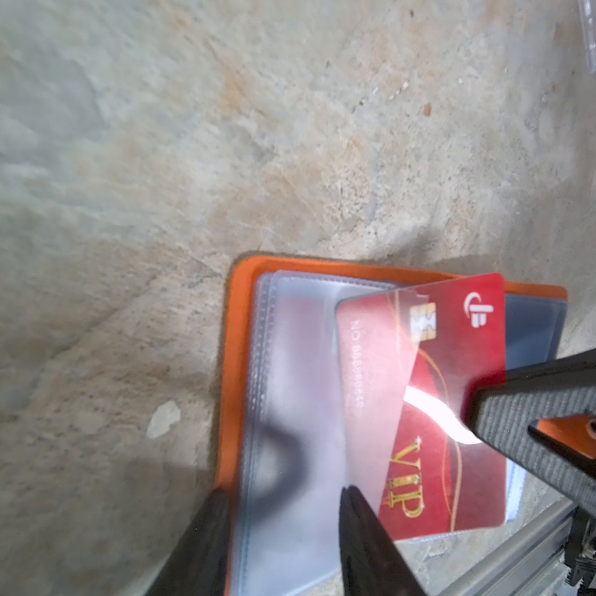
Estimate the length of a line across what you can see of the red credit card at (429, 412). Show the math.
Actual size: about 8.4 cm
Opposite edges: (419, 286), (440, 532)
Size in the image = sqrt((440 - 419)^2 + (532 - 286)^2) = 247 px
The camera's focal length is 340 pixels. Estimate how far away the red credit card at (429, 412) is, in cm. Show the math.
Depth = focal length * actual size / size in the image = 340 * 8.4 / 247 = 11.6 cm
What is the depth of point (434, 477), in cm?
11.7
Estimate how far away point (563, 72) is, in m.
0.151
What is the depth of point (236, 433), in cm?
9.3
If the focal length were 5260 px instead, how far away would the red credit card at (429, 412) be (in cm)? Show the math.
Depth = focal length * actual size / size in the image = 5260 * 8.4 / 247 = 178.9 cm
